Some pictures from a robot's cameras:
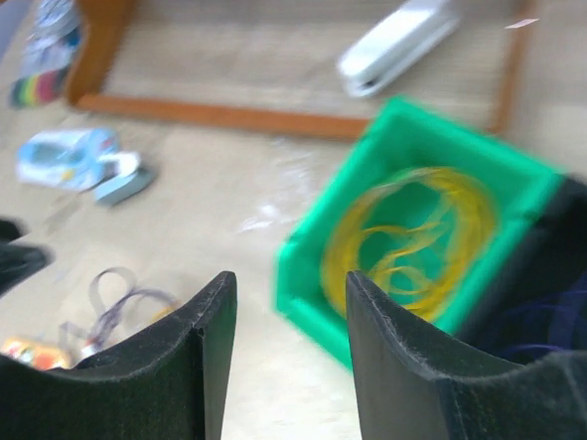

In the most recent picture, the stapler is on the right.
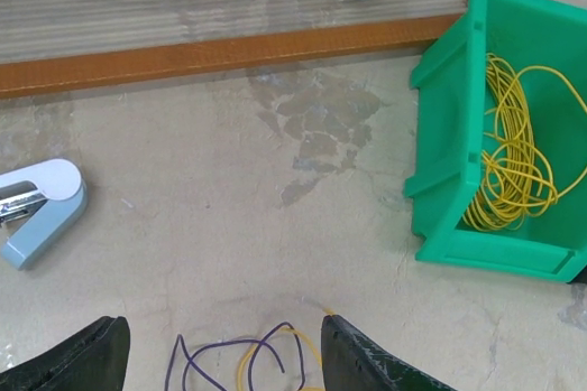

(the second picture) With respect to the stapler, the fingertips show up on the right side of the frame.
